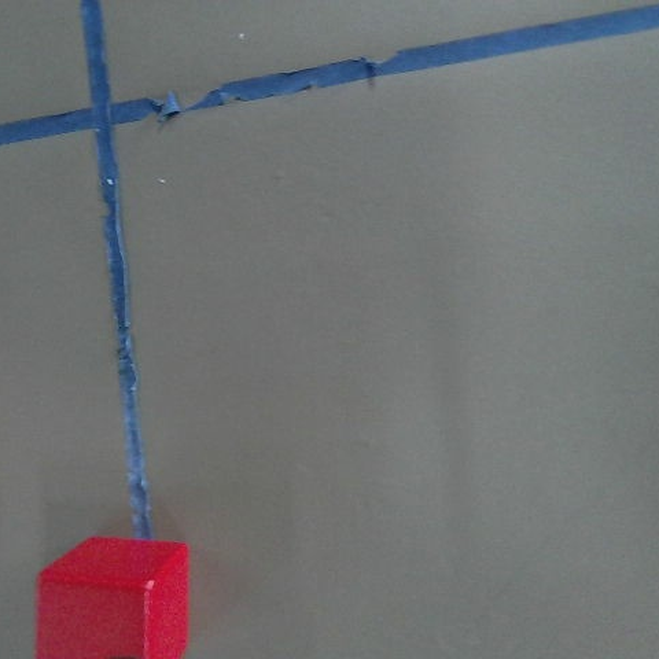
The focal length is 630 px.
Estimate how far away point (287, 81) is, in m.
0.290
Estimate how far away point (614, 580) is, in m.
0.269
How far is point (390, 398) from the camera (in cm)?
28.3
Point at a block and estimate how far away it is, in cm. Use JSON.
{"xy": [113, 597], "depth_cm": 24.8}
